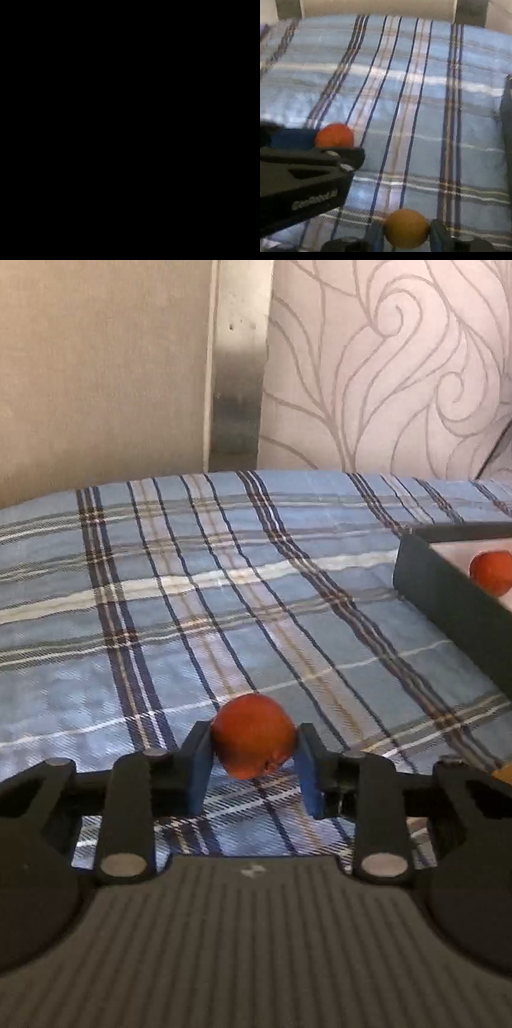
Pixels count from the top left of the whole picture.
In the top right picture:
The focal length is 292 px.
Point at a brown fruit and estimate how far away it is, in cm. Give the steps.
Location: (406, 234)
Endpoints: (406, 209), (406, 249)
Span in pixels = 249 - 209 = 40 px
Physical span: about 2.0 cm
Distance = focal length * physical span / span in pixels = 292 * 2.0 / 40 = 14.6 cm
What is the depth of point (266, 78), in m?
0.309
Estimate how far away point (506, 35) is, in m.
0.360
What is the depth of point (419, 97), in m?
0.287
